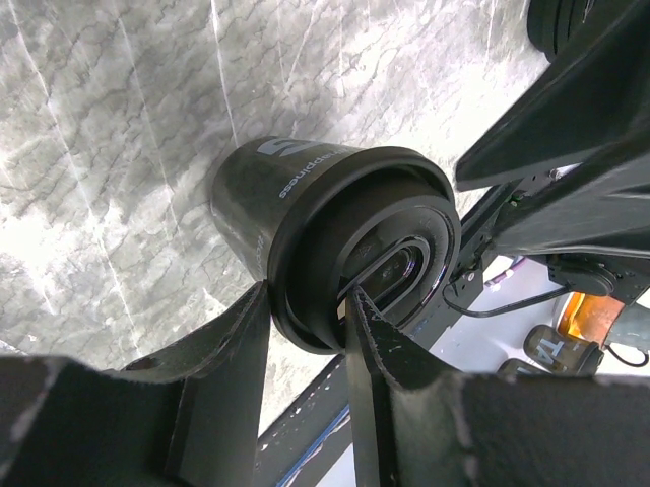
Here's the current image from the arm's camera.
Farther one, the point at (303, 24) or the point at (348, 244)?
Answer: My answer is the point at (303, 24).
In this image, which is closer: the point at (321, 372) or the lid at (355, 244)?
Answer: That's the lid at (355, 244).
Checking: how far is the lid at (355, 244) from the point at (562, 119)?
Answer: Somewhere around 9.0 centimetres.
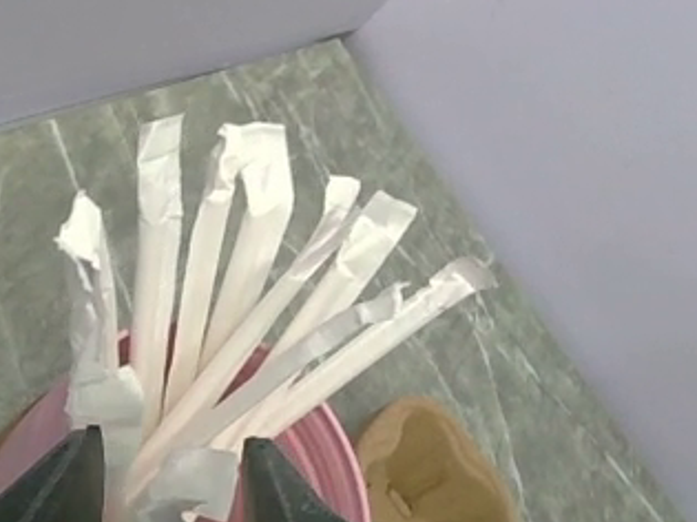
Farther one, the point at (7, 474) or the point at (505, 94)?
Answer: My answer is the point at (505, 94).
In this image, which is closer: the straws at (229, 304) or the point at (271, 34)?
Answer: That's the straws at (229, 304).
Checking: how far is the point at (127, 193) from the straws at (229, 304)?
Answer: Somewhere around 26.9 centimetres.
